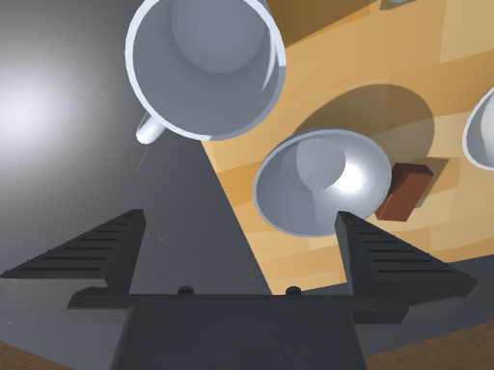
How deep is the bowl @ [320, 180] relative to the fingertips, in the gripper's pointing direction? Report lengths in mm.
124mm.

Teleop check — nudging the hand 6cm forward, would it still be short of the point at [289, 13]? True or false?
True.

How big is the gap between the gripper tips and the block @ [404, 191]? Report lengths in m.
0.200m.

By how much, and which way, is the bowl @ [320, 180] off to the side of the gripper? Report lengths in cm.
Right 7.2cm.

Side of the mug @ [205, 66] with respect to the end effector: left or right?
Left.

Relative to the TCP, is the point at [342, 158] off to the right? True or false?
True.

